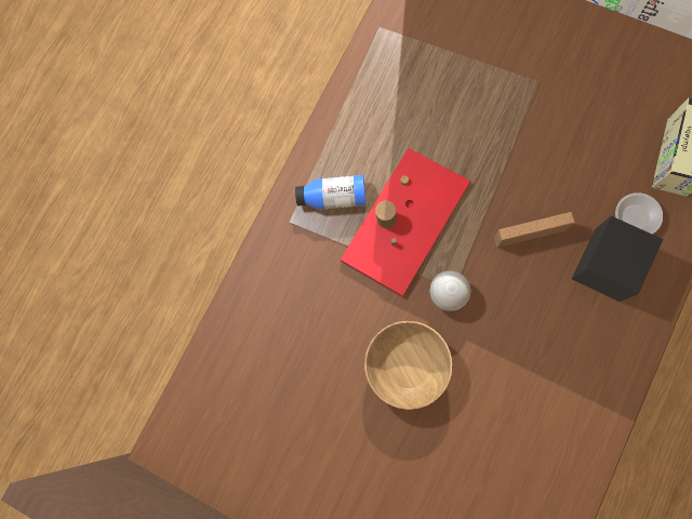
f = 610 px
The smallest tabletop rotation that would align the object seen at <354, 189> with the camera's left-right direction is 4°.
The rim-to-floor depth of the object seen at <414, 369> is 4.3 cm.
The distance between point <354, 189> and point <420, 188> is 10.6 cm.
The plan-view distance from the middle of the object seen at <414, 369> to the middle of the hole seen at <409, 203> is 24.6 cm.
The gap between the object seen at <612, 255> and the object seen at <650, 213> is 0.9 cm.
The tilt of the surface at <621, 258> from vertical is 90°.
